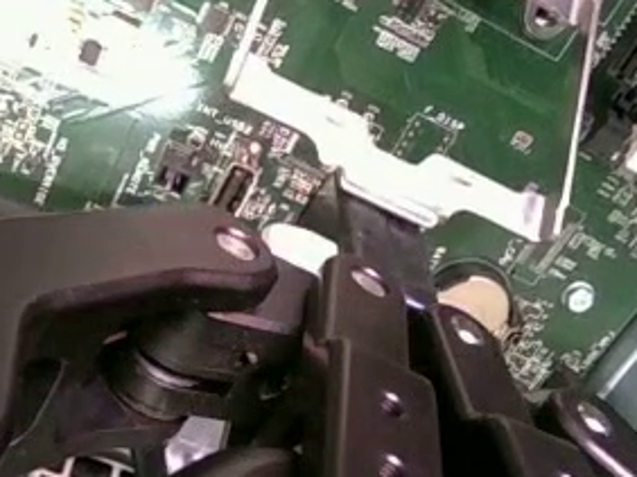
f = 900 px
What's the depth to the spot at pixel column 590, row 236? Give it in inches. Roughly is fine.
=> About 8 inches from the camera.
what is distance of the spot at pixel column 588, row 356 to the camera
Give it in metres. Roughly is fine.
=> Somewhere near 0.23 metres.
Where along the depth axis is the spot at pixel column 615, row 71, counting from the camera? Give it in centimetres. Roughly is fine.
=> It's about 19 centimetres away.
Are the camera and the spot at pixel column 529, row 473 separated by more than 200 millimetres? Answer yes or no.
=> No
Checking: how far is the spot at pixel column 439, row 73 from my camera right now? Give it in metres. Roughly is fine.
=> 0.19 metres, roughly.
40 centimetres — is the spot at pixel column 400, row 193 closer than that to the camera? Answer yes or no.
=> Yes
